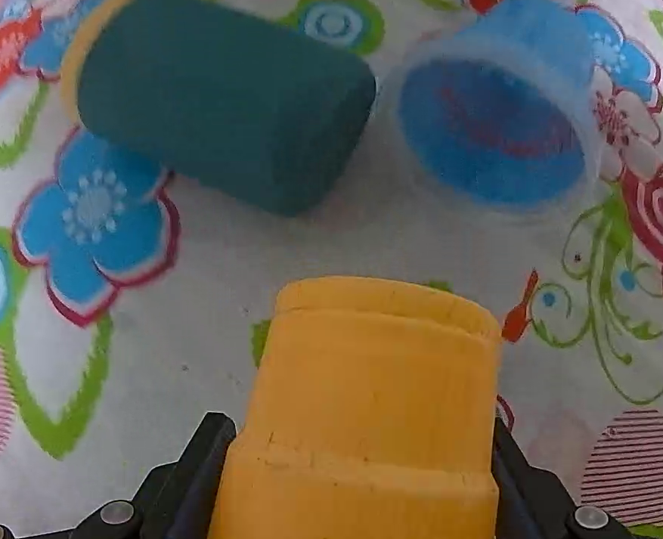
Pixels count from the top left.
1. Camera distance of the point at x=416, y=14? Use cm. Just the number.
20.9
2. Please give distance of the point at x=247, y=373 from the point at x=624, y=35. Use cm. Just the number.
27.9
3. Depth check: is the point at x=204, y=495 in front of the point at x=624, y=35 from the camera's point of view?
yes
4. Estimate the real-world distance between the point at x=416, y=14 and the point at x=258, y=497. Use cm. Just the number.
22.5
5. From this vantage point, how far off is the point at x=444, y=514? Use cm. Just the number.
7.0
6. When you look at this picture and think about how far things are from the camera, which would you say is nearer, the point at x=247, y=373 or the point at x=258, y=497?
point at x=258, y=497
